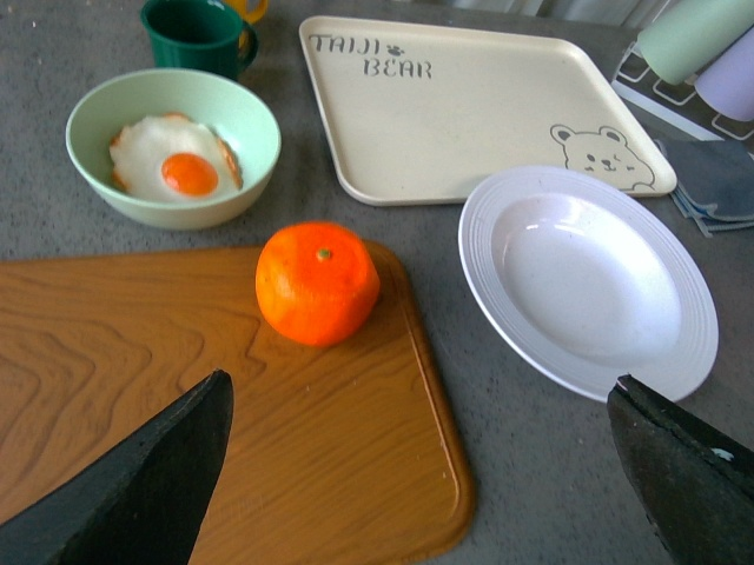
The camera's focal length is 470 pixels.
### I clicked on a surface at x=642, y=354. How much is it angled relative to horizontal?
about 33 deg

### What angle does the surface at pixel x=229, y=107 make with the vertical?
about 21 deg

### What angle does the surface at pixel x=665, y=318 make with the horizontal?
about 37 deg

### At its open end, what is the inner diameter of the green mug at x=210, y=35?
about 0.061 m

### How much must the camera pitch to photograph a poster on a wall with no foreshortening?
about 54 deg

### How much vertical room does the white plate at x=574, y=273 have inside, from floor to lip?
about 0.028 m

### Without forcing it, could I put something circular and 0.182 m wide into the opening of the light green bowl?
no

